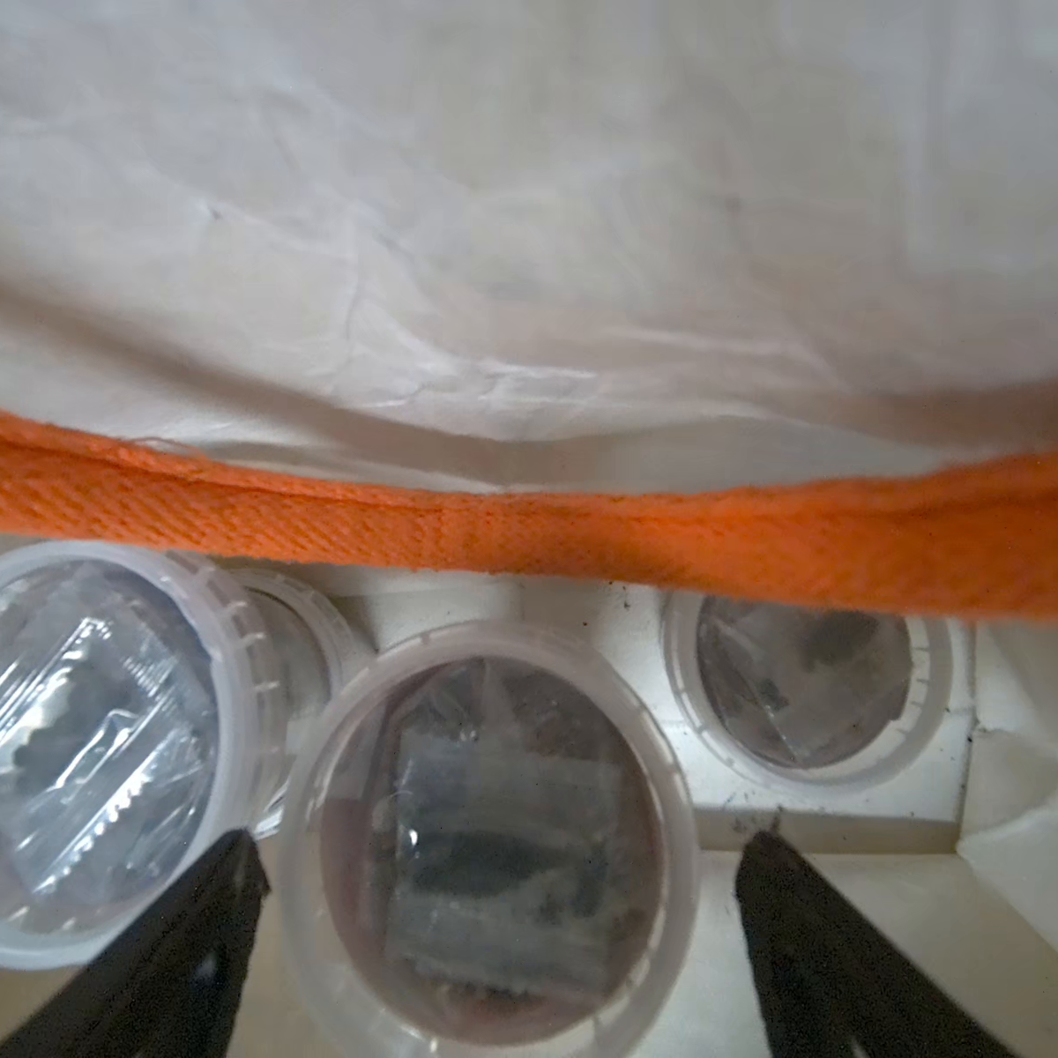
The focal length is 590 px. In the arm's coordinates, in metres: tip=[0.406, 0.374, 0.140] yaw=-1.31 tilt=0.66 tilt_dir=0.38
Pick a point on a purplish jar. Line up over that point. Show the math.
Purplish jar: at (489, 850)
Going straight down, the gripper lands at: (499, 861)
Offset right in the picture ≈ -0.002 m
Offset up in the picture ≈ 0.001 m
Picture right, in the arm's axes = (cos(yaw), sin(yaw)) = (cos(-1.31), sin(-1.31)) = (0.258, -0.966)
Picture up, in the arm's axes = (-sin(yaw), cos(yaw)) = (0.966, 0.258)
Move = offset right * picture right + offset up * picture up = -0.002 * (0.258, -0.966) + 0.001 * (0.966, 0.258) = (0.000, 0.002) m
Target = tip + move = (0.406, 0.374) + (0.000, 0.002) = (0.406, 0.376) m
Length of the move = sqrt(0.000^2 + 0.002^2) = 0.002 m
Lined up before the move (within 0.02 m)? 0.002 < 0.02, so yes
